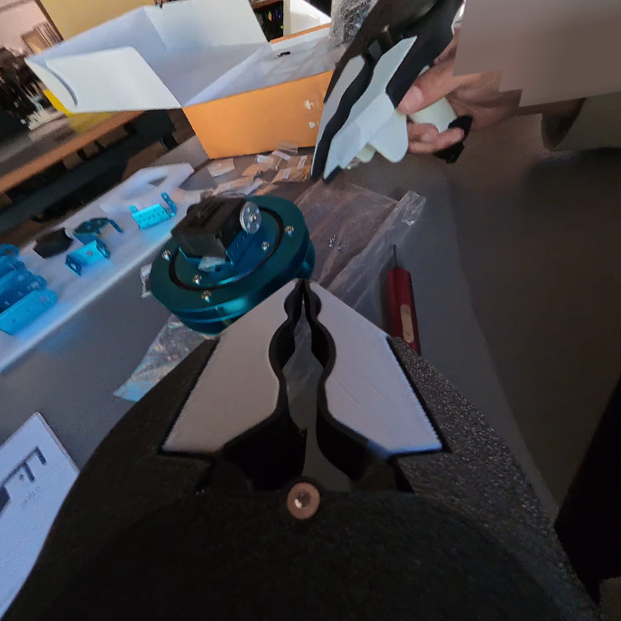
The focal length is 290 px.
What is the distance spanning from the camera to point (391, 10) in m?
0.214

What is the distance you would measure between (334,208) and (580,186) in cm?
21.9

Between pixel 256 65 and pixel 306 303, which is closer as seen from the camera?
pixel 306 303

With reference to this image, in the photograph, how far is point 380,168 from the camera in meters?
0.362

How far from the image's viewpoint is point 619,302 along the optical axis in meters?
0.190

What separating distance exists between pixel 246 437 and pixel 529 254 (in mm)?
256

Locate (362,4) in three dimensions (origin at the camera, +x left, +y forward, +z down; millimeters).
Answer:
(-83, 478, -496)

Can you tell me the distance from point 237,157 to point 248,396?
0.527m

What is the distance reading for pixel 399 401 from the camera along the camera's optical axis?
75mm

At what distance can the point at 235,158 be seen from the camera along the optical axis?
0.503 m

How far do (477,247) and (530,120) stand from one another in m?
0.226

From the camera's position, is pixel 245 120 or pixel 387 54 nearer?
pixel 387 54

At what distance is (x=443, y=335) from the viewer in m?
0.207

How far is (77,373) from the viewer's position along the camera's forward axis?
27.9 centimetres

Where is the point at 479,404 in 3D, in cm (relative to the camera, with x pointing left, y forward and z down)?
(-10.0, 17.5, 5.5)

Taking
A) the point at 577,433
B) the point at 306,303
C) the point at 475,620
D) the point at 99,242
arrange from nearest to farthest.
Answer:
the point at 475,620 → the point at 306,303 → the point at 577,433 → the point at 99,242

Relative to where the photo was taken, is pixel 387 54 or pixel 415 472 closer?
pixel 415 472

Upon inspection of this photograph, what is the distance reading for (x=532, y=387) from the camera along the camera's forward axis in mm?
174

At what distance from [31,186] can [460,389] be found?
1454mm

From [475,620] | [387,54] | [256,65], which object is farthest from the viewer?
[256,65]

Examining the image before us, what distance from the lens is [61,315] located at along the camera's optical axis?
0.338 meters

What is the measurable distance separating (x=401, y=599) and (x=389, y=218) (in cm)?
26.7

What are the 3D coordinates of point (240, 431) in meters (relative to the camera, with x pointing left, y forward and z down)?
(0.016, 0.067, 0.028)
